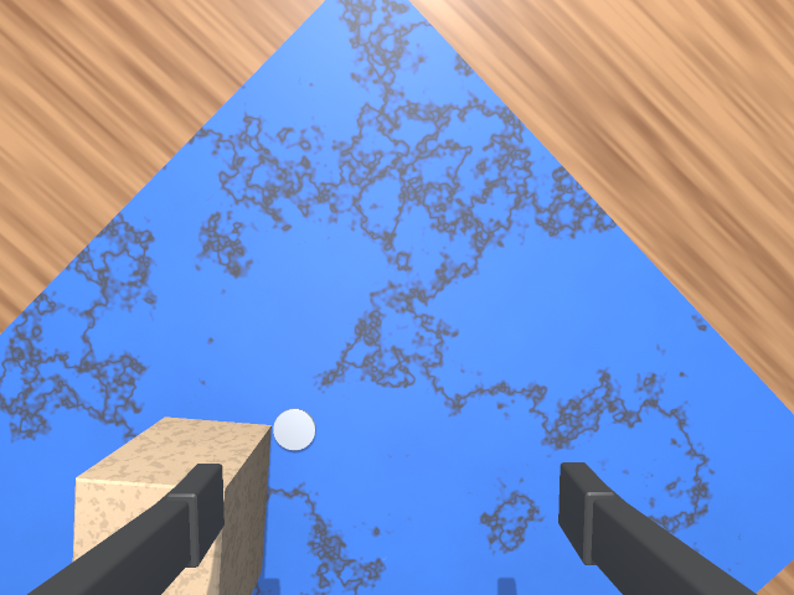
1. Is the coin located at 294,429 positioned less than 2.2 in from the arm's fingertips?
No.
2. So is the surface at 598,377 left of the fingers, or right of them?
right
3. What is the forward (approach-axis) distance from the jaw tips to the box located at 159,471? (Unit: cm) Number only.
3.0
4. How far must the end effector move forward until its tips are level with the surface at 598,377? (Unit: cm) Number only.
8.4
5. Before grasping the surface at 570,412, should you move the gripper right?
Yes.
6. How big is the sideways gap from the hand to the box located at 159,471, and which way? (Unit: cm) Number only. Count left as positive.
8.3
